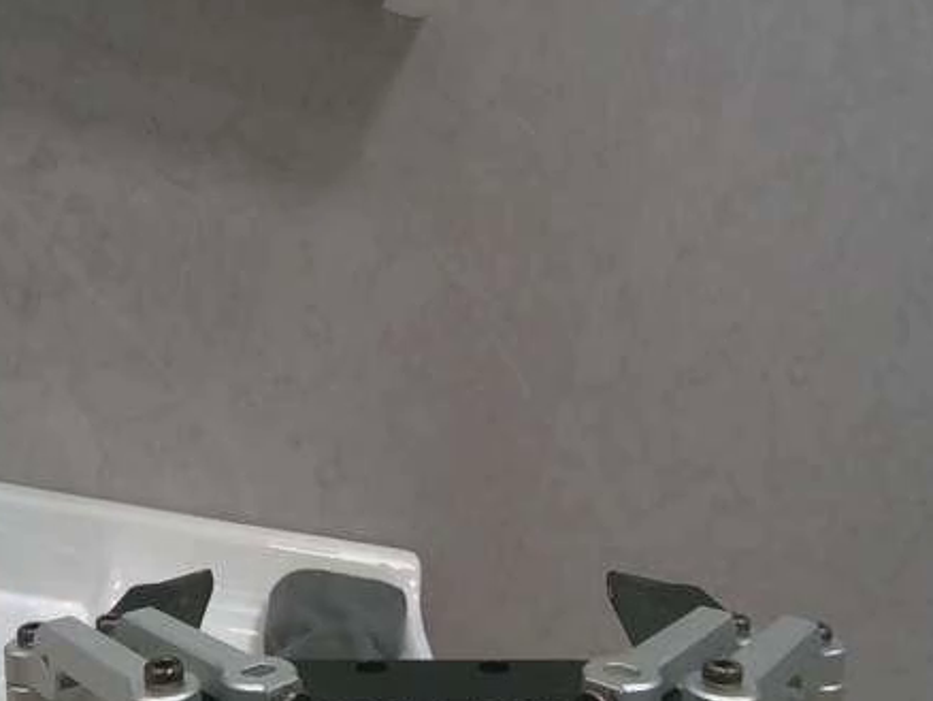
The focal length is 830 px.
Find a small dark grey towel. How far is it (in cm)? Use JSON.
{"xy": [326, 614], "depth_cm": 50.3}
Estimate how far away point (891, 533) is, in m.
0.66
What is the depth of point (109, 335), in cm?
55.6
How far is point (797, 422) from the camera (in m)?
0.63
